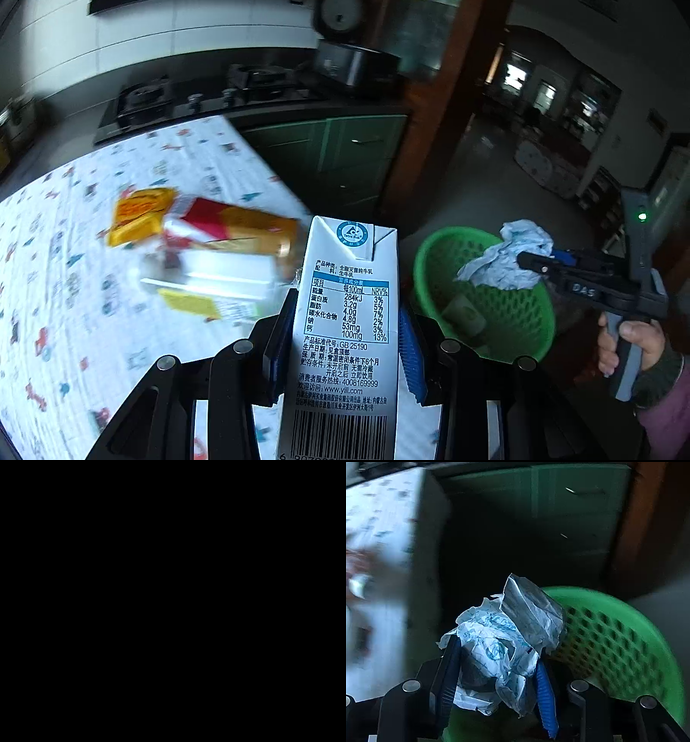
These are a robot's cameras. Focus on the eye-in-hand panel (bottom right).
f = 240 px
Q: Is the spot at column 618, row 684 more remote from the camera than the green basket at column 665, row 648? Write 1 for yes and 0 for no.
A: 1
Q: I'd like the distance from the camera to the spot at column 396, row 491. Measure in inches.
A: Estimated at 18.5in.
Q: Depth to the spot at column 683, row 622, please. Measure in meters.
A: About 1.136m from the camera.
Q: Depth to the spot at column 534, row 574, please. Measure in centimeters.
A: It's roughly 107.3cm from the lens.
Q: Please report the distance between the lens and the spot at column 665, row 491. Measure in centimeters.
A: Depth: 68.8cm.
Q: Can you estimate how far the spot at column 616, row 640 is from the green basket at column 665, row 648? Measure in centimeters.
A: It comes to 8.1cm.
